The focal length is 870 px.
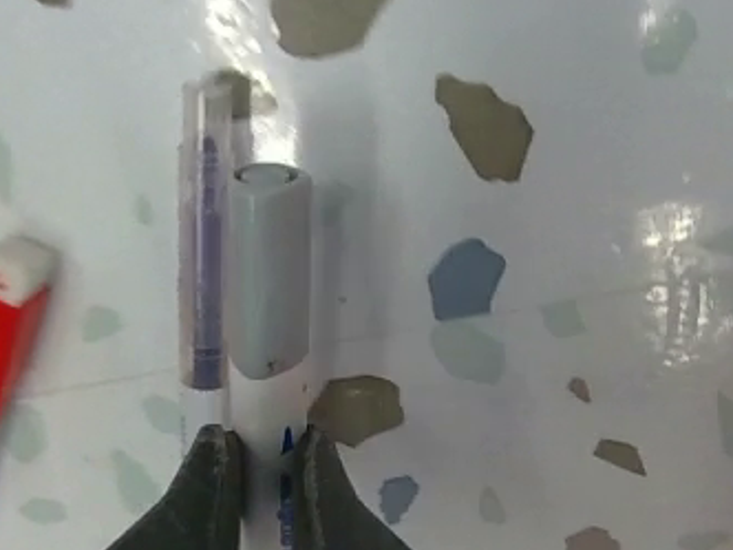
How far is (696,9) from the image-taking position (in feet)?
0.426

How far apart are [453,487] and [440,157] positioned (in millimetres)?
63

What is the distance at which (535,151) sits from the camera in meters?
0.140

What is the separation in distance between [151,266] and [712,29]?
0.098 meters

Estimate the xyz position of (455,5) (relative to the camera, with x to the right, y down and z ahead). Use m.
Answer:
(0.013, -0.040, 0.134)

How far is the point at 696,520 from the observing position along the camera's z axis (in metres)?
0.159

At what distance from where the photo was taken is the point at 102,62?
14.6 cm

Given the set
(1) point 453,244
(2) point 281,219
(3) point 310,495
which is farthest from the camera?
(1) point 453,244

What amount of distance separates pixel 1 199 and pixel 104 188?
22mm

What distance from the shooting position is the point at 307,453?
0.410 feet

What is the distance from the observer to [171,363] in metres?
0.165

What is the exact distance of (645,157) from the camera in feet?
0.452

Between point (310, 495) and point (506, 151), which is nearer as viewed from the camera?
point (310, 495)

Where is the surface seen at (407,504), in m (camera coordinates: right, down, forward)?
(0.008, 0.045, 0.168)

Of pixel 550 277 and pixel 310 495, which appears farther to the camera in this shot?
pixel 550 277

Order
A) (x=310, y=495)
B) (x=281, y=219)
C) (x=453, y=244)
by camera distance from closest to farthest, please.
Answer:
(x=310, y=495) < (x=281, y=219) < (x=453, y=244)

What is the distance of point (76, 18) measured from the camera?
0.144 meters

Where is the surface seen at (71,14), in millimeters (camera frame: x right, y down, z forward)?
(-49, -44, 144)

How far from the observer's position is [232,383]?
0.462 ft

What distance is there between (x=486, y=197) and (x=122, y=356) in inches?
3.00

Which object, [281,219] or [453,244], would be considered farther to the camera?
[453,244]

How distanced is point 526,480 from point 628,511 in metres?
0.019

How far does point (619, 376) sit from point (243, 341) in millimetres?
64
